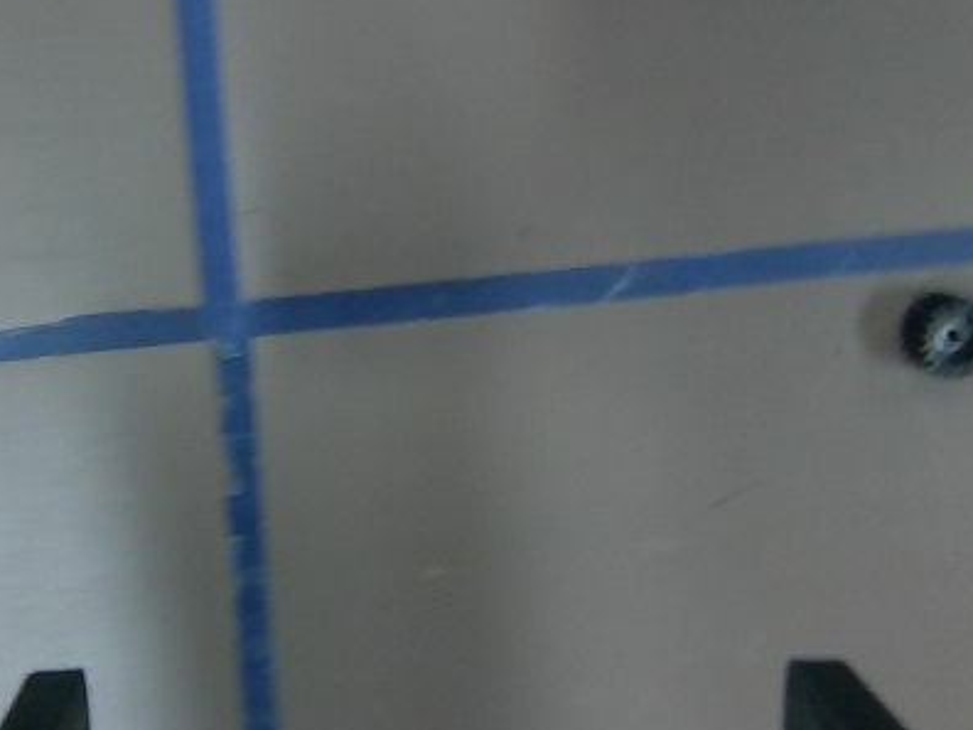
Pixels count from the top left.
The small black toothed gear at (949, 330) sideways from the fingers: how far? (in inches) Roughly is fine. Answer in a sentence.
The sideways correction needed to align the end effector with the small black toothed gear at (949, 330) is 6 inches right.
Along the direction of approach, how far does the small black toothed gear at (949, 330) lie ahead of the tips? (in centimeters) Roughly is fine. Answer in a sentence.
Looking down the gripper's axis, the fingertips are behind the small black toothed gear at (949, 330) by 14 centimeters.
